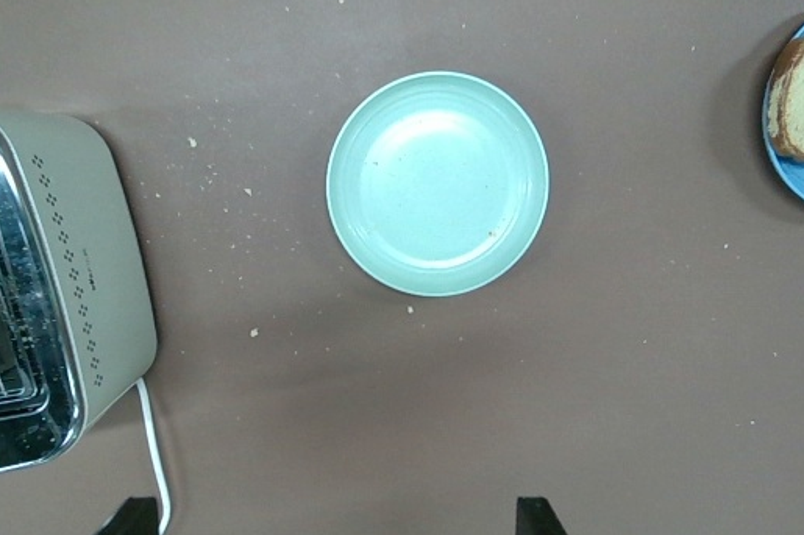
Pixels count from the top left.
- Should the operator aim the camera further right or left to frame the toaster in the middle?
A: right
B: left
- B
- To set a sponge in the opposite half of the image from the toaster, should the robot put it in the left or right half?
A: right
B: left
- A
